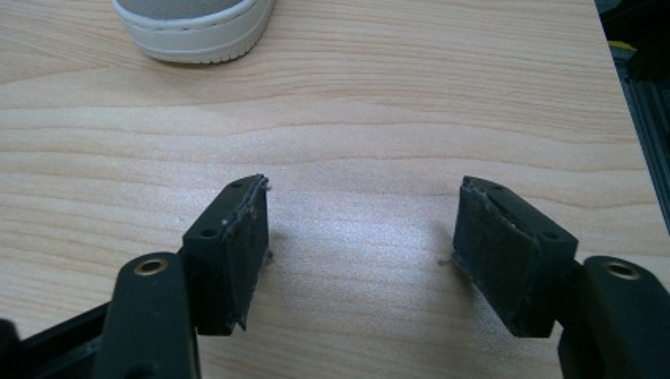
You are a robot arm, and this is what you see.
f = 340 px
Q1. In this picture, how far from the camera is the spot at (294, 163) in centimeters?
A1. About 12.2 cm from the camera.

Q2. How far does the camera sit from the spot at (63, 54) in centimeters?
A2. Depth: 14.9 cm.

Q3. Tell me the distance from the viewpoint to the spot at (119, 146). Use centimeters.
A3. Close to 12.5 cm.

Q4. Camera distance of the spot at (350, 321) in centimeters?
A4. 9.7 cm.

